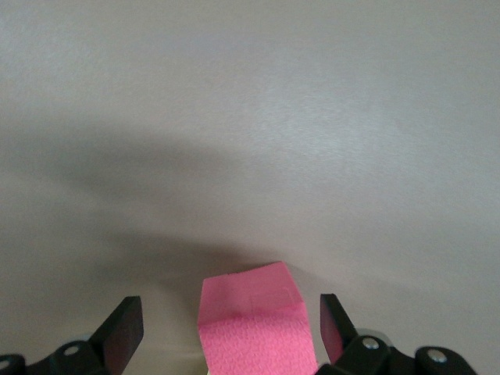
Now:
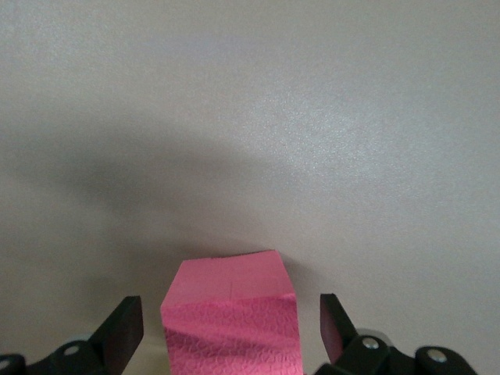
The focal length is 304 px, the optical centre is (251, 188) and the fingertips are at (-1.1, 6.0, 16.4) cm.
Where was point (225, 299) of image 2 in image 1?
[246, 312]
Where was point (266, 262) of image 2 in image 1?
[276, 274]
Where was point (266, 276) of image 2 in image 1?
[277, 287]
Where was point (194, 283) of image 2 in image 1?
[218, 299]
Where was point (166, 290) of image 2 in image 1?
[197, 307]
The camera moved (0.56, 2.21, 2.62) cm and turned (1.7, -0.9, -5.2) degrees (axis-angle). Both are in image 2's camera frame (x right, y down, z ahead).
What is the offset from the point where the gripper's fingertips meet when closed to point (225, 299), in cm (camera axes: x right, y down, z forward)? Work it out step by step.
Same point in image 1: (246, 312)
Lens distortion: small
Without the rotation = (246, 312) rotated by (-1.7, 0.9, 5.2) degrees = (239, 322)
Parallax in y = 322 − 299 = 23 px
Pixels from centre = 322 − 188 = 134 px
Depth = (focal length × move down − pixels from centre × move ahead) / parallax = (304 × 2.21 − 134 × 2.62) / 23 = (671.84 − 351.08) / 23 = 320.76 / 23 = 13.9 cm
Right of the camera = (x − centre x) × depth / focal length = (225 − 251) × 13.9 / 304 = -1.2 cm
Down from the camera = (y − centre y) × depth / focal length = (299 − 188) × 13.9 / 304 = 5.1 cm
Offset = (right, down, depth) − fingertips = (-1.2, 5.1, 13.9) − (-1.1, 6.0, 16.4) = (-0.1, -0.9, -2.5) cm
Would the fingertips close on that exact spot? maybe
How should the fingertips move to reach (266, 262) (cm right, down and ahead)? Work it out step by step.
Same point in image 1: (276, 274)
Lens distortion: small
Without the rotation = (276, 274) rotated by (-1.7, 0.9, 5.2) degrees = (273, 286)
Parallax in y = 286 − 262 = 24 px
Pixels from centre = 286 − 188 = 98 px
Depth = (focal length × move down − pixels from centre × move ahead) / parallax = (304 × 2.21 − 98 × 2.62) / 24 = (671.84 − 256.76) / 24 = 415.08 / 24 = 17.3 cm
Right of the camera = (x − centre x) × depth / focal length = (266 − 251) × 17.3 / 304 = 0.9 cm
Down from the camera = (y − centre y) × depth / focal length = (262 − 188) × 17.3 / 304 = 4.2 cm
Offset = (right, down, depth) − fingertips = (0.9, 4.2, 17.3) − (-1.1, 6.0, 16.4) = (2.0, -1.8, 0.9) cm
Would the fingertips close on that exact spot? maybe
